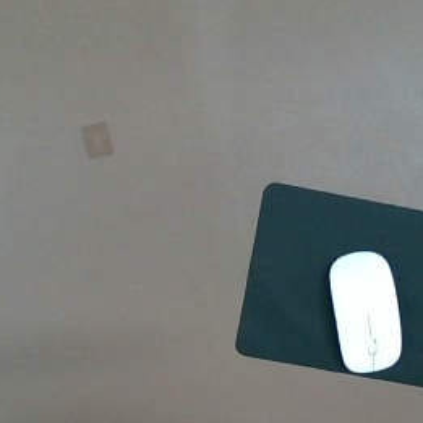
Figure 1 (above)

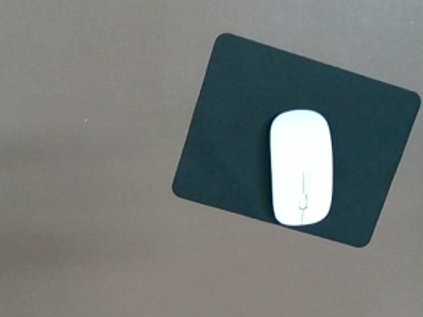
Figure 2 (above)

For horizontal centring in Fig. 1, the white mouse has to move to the left.
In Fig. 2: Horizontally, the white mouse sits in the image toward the right.
